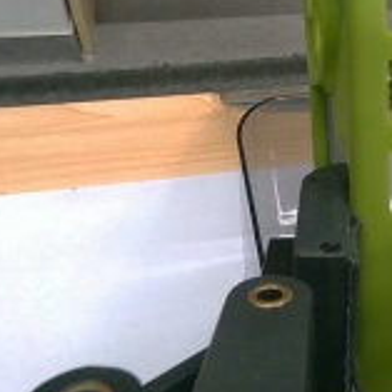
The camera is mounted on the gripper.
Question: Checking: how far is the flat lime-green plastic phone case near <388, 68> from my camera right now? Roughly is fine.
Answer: 81mm.

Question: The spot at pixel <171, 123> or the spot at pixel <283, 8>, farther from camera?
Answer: The spot at pixel <283, 8> is deeper.

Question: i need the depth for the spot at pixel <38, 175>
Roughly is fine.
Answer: Maybe 356mm.

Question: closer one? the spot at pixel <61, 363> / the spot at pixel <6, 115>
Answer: Pretty sure it's the spot at pixel <61, 363>.

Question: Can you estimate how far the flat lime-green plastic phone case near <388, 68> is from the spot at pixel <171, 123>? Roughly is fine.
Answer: It's about 304mm.

